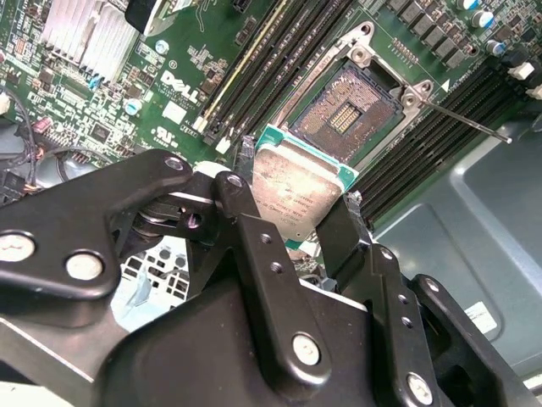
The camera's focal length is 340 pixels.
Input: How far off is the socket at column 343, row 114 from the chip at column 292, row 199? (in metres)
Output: About 0.105 metres.
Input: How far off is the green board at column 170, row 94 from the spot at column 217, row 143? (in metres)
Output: Roughly 0.044 metres.
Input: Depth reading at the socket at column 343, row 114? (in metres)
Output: Its depth is about 0.225 metres.
